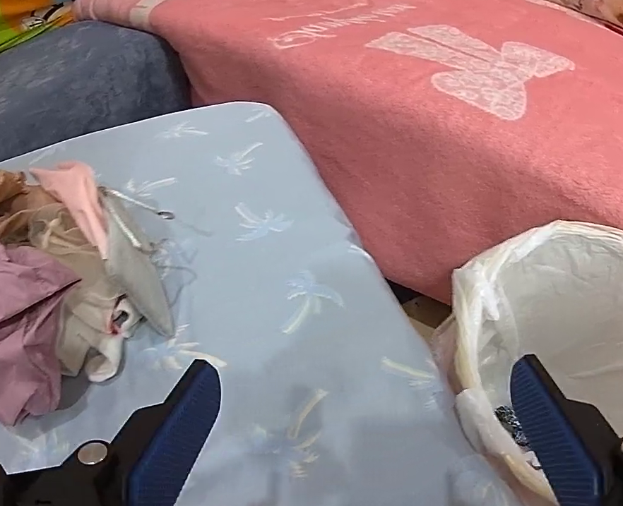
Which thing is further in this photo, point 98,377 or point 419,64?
point 419,64

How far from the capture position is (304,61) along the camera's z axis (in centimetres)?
47.4

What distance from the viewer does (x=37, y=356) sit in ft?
0.62

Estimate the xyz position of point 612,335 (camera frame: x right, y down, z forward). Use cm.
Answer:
(29.0, 8.4, 34.5)

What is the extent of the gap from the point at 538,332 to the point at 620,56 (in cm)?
53.4

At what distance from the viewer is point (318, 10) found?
59.4 centimetres

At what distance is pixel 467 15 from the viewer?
611mm

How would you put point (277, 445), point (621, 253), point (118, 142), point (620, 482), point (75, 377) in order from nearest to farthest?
point (620, 482) < point (277, 445) < point (75, 377) < point (621, 253) < point (118, 142)

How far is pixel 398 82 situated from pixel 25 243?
1.217 ft

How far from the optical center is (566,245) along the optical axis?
32.0 cm

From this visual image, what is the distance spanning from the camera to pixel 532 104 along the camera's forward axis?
40.4cm

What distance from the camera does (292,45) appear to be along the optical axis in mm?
490

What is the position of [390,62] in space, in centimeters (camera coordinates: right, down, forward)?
(8.4, -21.1, 44.2)

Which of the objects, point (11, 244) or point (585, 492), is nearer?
point (585, 492)

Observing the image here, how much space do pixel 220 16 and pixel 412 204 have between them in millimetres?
415

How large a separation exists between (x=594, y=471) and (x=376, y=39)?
54.0 centimetres

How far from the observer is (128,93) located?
0.68m

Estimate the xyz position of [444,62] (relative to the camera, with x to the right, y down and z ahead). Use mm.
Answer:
(152, -225, 458)

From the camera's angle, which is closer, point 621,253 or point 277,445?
point 277,445

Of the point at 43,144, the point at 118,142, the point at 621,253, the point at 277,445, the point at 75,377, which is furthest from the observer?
the point at 43,144

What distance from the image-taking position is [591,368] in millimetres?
378

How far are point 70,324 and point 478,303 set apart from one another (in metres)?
0.26

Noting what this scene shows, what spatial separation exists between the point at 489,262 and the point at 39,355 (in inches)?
11.32
